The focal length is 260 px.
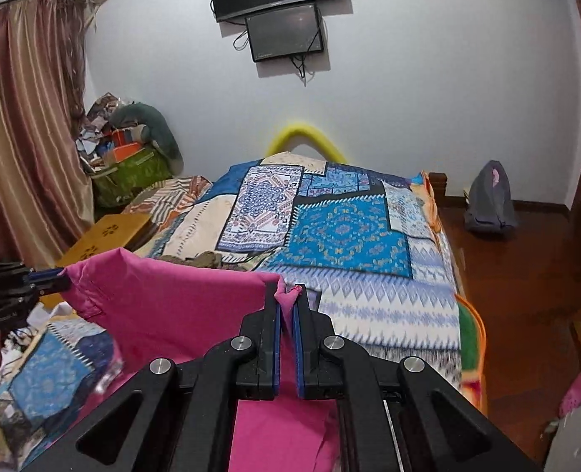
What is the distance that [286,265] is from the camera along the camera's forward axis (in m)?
0.438

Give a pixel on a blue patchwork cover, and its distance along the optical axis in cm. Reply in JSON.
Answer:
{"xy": [344, 238], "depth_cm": 49.2}

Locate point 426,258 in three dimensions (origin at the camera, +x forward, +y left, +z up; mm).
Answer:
(427, -251, -42)

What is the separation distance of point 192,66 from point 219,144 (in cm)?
57.6

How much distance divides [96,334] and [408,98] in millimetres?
1606

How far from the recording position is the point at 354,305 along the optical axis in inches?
14.65

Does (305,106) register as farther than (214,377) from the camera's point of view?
Yes

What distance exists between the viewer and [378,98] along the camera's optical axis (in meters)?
1.210

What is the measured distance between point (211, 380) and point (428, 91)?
1.546m

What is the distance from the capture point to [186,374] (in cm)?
6.7

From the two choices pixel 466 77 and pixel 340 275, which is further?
pixel 466 77

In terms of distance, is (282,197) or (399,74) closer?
(282,197)

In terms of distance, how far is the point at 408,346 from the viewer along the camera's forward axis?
1.042 ft

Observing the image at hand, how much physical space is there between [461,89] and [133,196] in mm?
2100

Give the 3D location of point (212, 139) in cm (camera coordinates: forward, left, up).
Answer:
(158.7, 51.7, 64.4)

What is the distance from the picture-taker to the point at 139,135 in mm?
1436

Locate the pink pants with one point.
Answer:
(173, 300)

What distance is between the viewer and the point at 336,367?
0.072 meters

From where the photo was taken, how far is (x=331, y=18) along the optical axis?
0.986 m

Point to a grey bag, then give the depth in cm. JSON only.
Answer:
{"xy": [492, 200], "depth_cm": 108.2}
